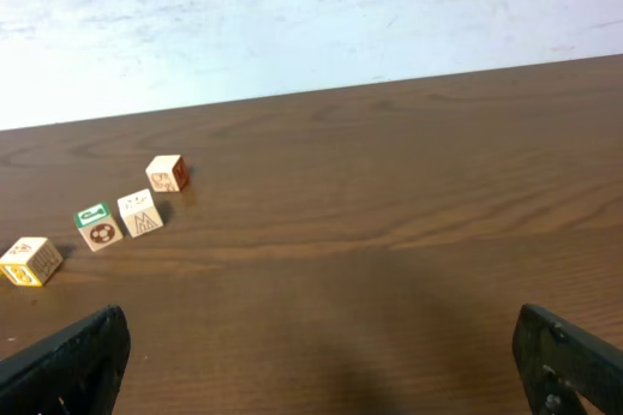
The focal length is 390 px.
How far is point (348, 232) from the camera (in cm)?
34.1
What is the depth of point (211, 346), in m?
0.27
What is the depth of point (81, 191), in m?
0.45
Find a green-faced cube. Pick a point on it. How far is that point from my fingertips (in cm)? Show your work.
Where the fingertips would meet: at (313, 340), depth ≈ 9.5 cm
Green-faced cube: at (96, 227), depth ≈ 35.0 cm
Forward = object depth − fingertip depth = 35.0 − 9.5 = 25.5 cm
Right of the fingertips ≈ -19.6 cm
Down from the fingertips ≈ -0.8 cm
Distance = √(forward² + right² + down²) = √(25.5² + (-19.6)² + (-0.8)²) = 32.2 cm
